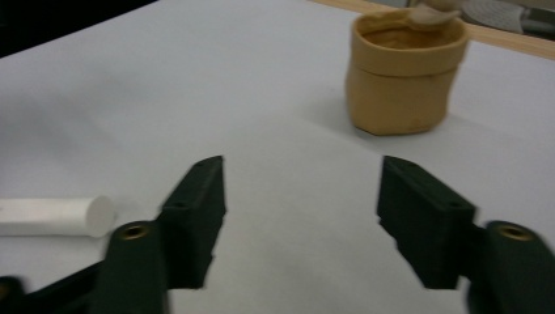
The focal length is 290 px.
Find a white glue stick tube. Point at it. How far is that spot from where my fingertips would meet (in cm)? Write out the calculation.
Where the fingertips would meet: pixel (299, 173), depth ≈ 11.2 cm
White glue stick tube: pixel (32, 216), depth ≈ 17.7 cm
Ahead = object depth − fingertip depth = 17.7 − 11.2 = 6.5 cm
Right of the fingertips ≈ -16.3 cm
Down from the fingertips ≈ 3.1 cm
Distance = √(ahead² + right² + down²) = √(6.5² + (-16.3)² + 3.1²) = 17.8 cm
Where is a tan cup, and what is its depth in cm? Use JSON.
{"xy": [405, 59], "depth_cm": 17.7}
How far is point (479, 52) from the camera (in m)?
0.308
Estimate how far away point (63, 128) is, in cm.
26.7
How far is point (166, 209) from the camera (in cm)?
6.9
